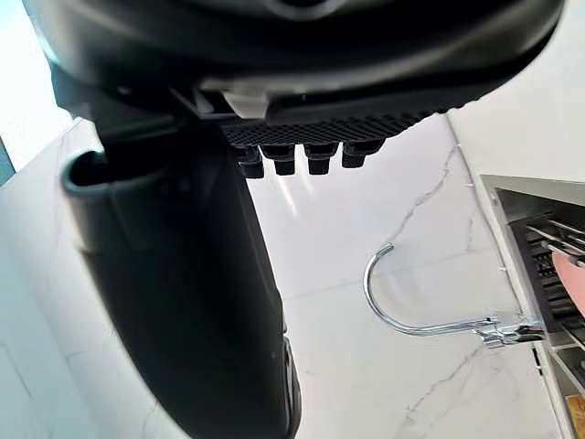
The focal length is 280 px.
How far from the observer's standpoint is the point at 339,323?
2.596 feet

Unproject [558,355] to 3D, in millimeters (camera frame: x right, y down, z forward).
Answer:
(459, 235, 476)

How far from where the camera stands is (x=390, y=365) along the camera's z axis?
758 millimetres

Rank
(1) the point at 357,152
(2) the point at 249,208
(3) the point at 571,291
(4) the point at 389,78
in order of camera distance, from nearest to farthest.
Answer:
(4) the point at 389,78 < (2) the point at 249,208 < (1) the point at 357,152 < (3) the point at 571,291

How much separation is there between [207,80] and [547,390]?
94.5cm

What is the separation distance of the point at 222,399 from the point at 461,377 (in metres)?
0.85

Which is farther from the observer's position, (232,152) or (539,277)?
(539,277)

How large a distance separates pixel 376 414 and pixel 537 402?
1.321 feet

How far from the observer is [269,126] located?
0.229 feet

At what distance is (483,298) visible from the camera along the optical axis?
2.157ft

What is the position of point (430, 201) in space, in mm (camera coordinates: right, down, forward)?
(317, -49, 665)

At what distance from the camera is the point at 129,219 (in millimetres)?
47

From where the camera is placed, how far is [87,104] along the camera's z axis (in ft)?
0.16

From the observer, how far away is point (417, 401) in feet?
2.46

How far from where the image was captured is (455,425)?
72.8 cm

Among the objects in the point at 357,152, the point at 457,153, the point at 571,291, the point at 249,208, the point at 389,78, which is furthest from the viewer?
the point at 457,153

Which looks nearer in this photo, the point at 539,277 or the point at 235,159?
the point at 235,159

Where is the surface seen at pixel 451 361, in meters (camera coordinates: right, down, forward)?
(0.391, 0.358, 0.705)

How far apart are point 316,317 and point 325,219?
11.71 inches

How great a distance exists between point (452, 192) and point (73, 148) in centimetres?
121.8

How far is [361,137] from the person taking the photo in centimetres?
8.5

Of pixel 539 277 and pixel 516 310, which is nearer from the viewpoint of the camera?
pixel 539 277

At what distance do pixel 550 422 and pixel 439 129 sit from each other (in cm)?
76.0
